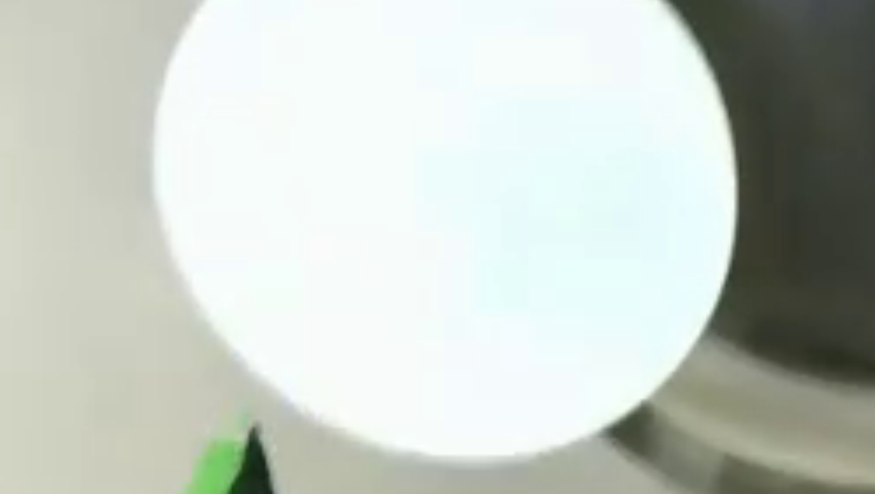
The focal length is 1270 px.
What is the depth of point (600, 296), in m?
0.239
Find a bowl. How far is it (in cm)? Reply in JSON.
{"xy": [442, 173], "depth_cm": 23.6}
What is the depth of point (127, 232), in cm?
31.2
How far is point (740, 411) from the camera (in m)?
0.297
